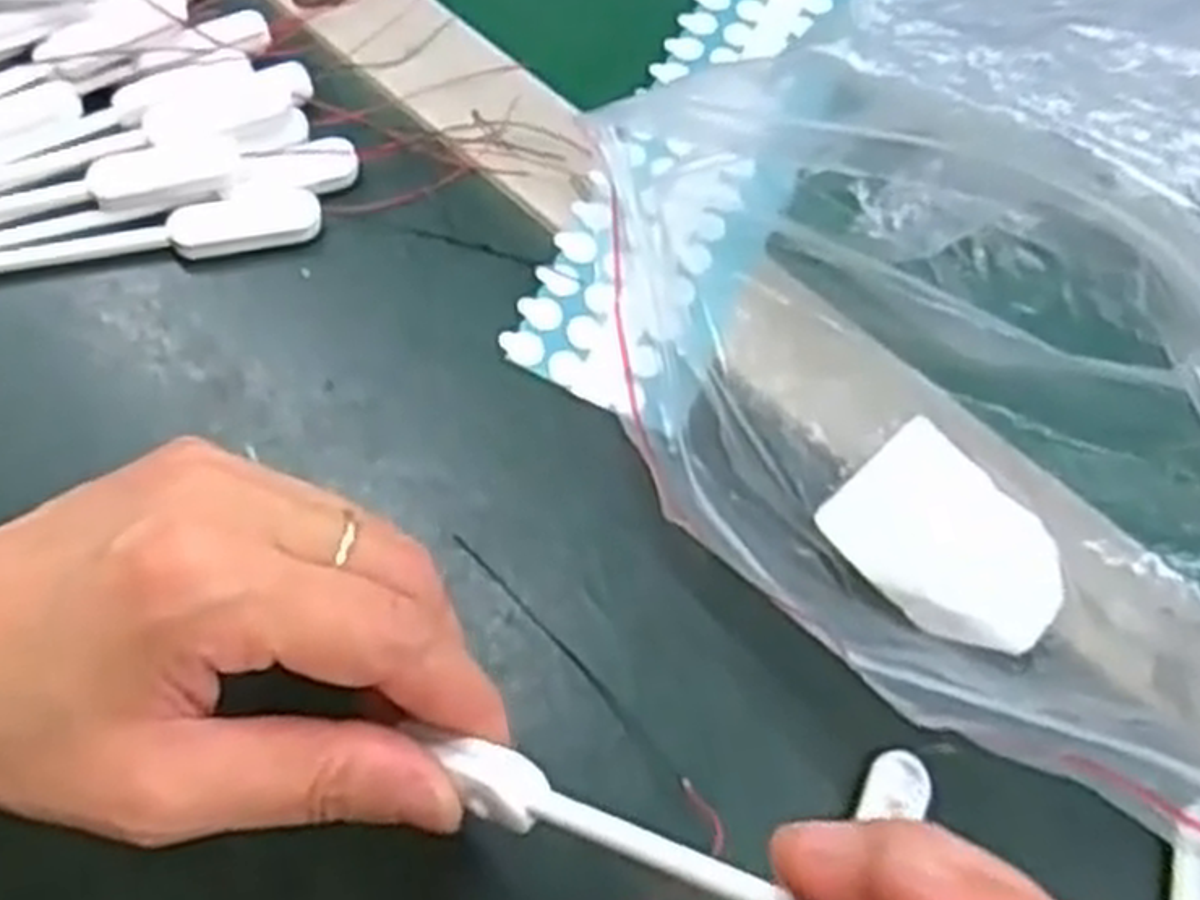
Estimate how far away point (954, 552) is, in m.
0.339
